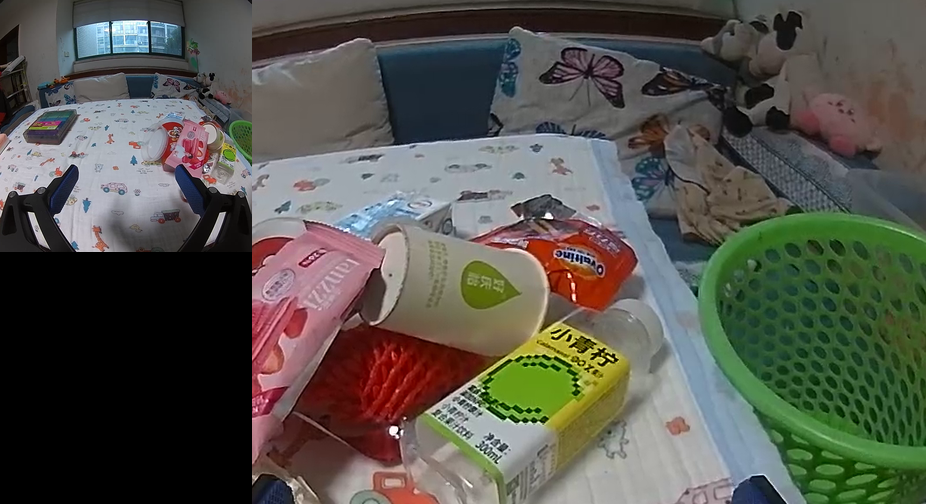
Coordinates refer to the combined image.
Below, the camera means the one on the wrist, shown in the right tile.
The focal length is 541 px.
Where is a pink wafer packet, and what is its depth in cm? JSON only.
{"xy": [272, 342], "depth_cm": 23.6}
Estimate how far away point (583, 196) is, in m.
0.535
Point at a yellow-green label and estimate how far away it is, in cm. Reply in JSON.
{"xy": [530, 412], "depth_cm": 24.0}
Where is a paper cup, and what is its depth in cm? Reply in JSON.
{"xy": [461, 290], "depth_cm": 26.1}
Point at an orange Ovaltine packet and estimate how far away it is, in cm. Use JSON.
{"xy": [583, 263], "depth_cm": 33.5}
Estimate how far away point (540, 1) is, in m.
1.713
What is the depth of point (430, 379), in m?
0.286
